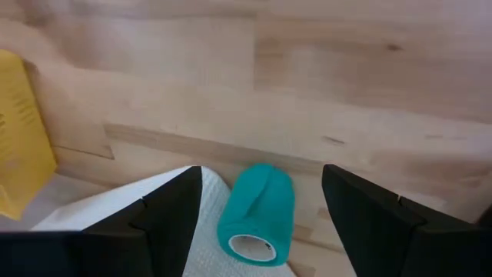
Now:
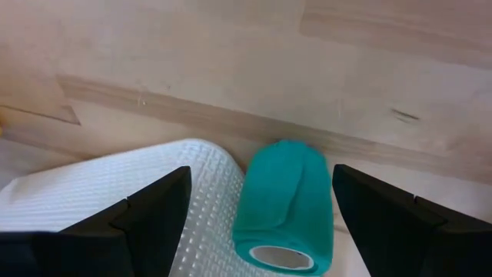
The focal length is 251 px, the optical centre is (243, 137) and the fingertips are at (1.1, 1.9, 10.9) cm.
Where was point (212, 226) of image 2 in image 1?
[204, 227]
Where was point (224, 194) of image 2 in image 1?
[214, 204]
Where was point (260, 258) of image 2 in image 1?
[236, 249]
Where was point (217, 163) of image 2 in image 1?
[210, 181]
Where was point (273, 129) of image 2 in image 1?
[249, 155]
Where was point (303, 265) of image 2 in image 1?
[268, 256]
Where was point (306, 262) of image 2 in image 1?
[271, 253]
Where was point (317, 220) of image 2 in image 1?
[280, 218]
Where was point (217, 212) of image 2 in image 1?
[207, 217]
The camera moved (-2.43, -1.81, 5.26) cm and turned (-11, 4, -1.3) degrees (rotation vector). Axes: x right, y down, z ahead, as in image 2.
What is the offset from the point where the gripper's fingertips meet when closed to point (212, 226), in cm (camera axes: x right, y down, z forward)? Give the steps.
Same point in image 1: (204, 227)
Lens distortion: small
Corrected for the turn = (204, 227) rotated by (11, -4, 1.3) degrees = (187, 175)
Parallax in y = 175 - 226 = -51 px
Pixels from centre = 175 - 137 = 38 px
Depth = (focal length · move down - pixels from centre · move ahead) / parallax = (251 · (-1.81) - 38 · 5.26) / (-51) = (-454.31 - 199.88) / (-51) = -654.19 / (-51) = 12.8 cm
Right of the camera = (x - centre x) · depth / focal length = (212 - 243) · 12.8 / 251 = -1.6 cm
Down from the camera = (y - centre y) · depth / focal length = (226 - 137) · 12.8 / 251 = 4.5 cm
Offset = (right, down, depth) - fingertips = (-1.6, 4.5, 12.8) - (1.1, 1.9, 10.9) = (-2.7, 2.6, 1.9) cm
Between the fingers? no
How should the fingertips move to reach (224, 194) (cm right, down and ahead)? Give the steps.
Same point in image 1: (214, 204)
Lens distortion: small
Corrected for the turn = (214, 204) rotated by (11, -4, 1.3) degrees = (196, 154)
Parallax in y = 154 - 194 = -40 px
Pixels from centre = 154 - 137 = 17 px
Depth = (focal length · move down - pixels from centre · move ahead) / parallax = (251 · (-1.81) - 17 · 5.26) / (-40) = (-454.31 - 89.42) / (-40) = -543.73 / (-40) = 13.6 cm
Right of the camera = (x - centre x) · depth / focal length = (224 - 243) · 13.6 / 251 = -1.0 cm
Down from the camera = (y - centre y) · depth / focal length = (194 - 137) · 13.6 / 251 = 3.1 cm
Offset = (right, down, depth) - fingertips = (-1.0, 3.1, 13.6) - (1.1, 1.9, 10.9) = (-2.1, 1.2, 2.7) cm
Between the fingers? no
